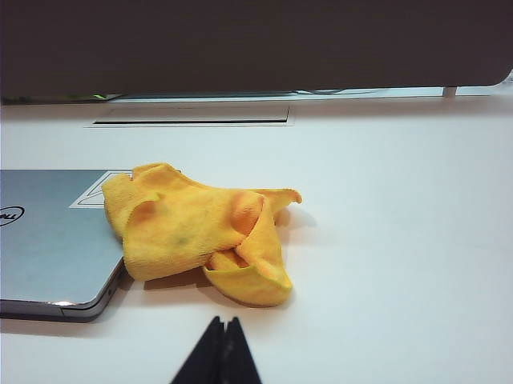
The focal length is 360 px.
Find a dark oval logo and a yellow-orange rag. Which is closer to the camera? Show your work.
Dark oval logo: pixel (10, 214), depth: about 39.4 cm
Yellow-orange rag: pixel (179, 224), depth: about 32.1 cm
Comparison: 32.1 < 39.4
Closer: yellow-orange rag
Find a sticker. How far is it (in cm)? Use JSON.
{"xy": [91, 199], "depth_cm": 41.0}
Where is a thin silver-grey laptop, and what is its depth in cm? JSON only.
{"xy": [61, 266], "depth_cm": 31.4}
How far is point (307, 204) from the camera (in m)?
0.415
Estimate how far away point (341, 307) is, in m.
0.284
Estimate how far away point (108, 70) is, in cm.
77.3
